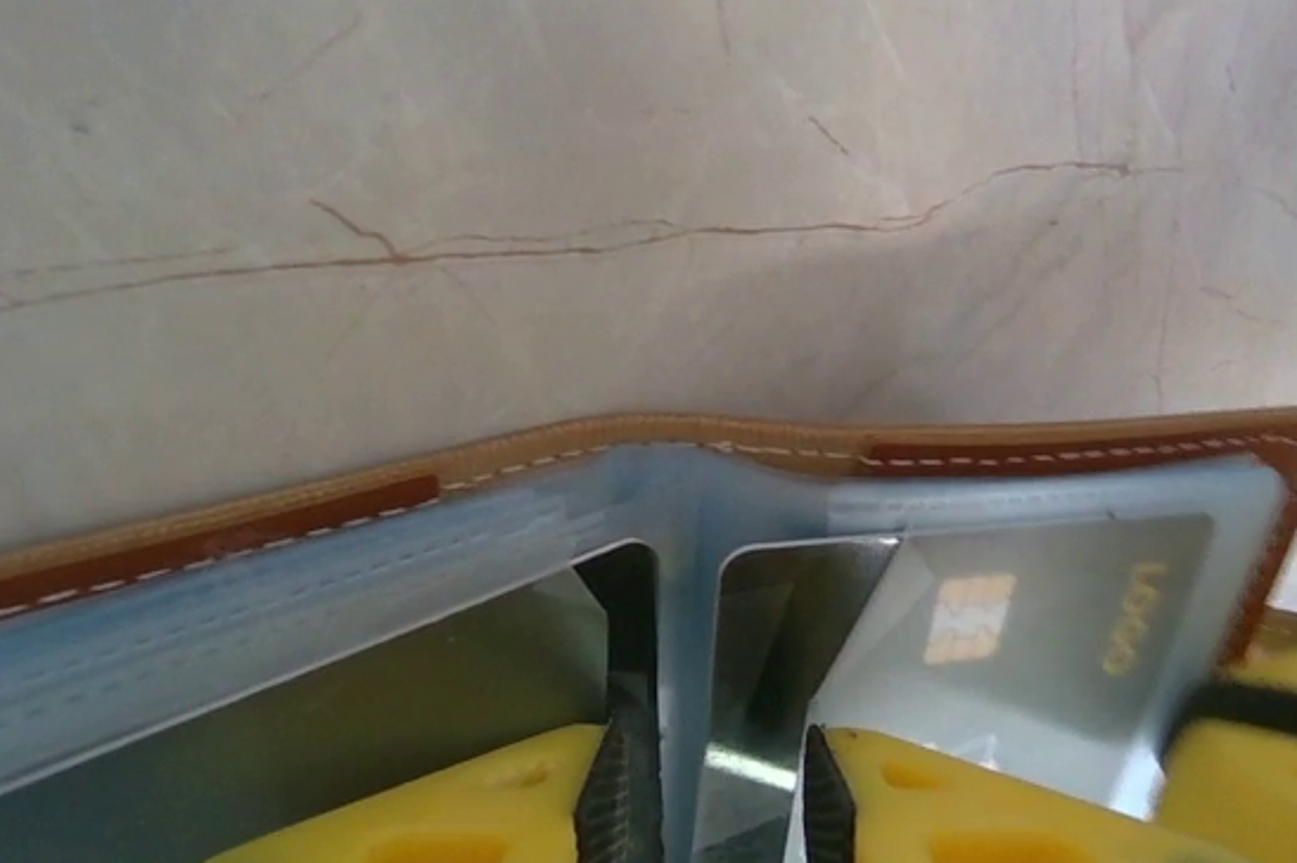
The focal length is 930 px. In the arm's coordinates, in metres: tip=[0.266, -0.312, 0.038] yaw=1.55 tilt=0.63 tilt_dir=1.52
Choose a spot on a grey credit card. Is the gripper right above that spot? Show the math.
Grey credit card: pixel (1008, 619)
Spot straight below the gripper: (706, 763)
Offset right in the picture ≈ 0.031 m
Offset up in the picture ≈ 0.011 m
Picture right, in the arm's axes = (cos(yaw), sin(yaw)) = (cos(1.55), sin(1.55)) = (0.021, 1.000)
Picture up, in the arm's axes = (-sin(yaw), cos(yaw)) = (-1.000, 0.021)
Move = offset right * picture right + offset up * picture up = 0.031 * (0.021, 1.000) + 0.011 * (-1.000, 0.021) = (-0.010, 0.031) m
New position = tip + move = (0.266, -0.312) + (-0.010, 0.031) = (0.256, -0.281) m
Distance to move = sqrt((-0.010)^2 + 0.031^2) = 0.033 m
Lined up (within 0.02 m)? 0.033 >= 0.02, so no
